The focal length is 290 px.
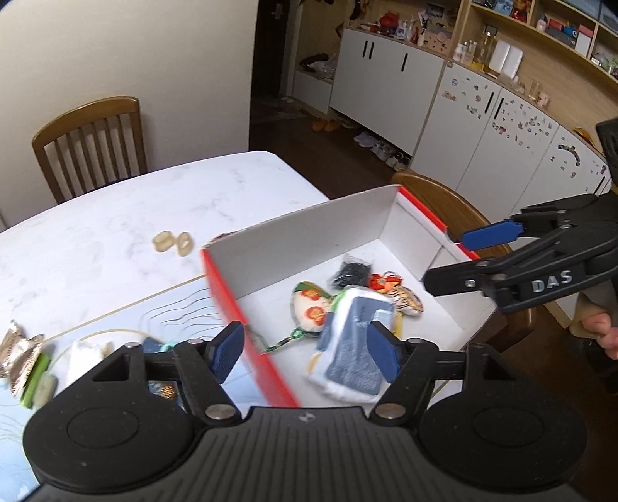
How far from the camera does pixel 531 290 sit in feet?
0.363

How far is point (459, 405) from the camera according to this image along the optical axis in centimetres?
5.7

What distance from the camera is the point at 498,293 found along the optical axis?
0.406ft

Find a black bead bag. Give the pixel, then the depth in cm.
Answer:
(350, 270), 38.2 cm

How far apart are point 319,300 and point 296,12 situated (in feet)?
9.966

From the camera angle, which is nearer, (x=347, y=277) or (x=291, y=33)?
(x=347, y=277)

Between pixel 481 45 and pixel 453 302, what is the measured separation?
6.640 feet

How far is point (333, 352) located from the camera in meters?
0.275

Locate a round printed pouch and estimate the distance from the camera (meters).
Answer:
(309, 309), 0.312 meters

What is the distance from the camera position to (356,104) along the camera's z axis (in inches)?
85.42

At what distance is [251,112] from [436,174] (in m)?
1.742

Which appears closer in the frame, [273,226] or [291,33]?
[273,226]

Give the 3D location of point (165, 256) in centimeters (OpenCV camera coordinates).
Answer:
(-20.3, -0.2, 38.4)

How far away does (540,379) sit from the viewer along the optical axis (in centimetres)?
108.0

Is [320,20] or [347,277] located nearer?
[347,277]

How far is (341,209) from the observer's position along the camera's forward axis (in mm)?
352

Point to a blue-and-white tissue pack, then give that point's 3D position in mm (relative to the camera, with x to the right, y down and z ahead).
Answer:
(353, 348), at (47, 89, 273)

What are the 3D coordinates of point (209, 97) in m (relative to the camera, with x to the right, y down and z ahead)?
(-0.423, -0.699, 1.071)

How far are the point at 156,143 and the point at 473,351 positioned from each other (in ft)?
4.356

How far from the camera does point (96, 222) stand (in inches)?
15.90

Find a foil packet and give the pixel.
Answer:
[17,348]
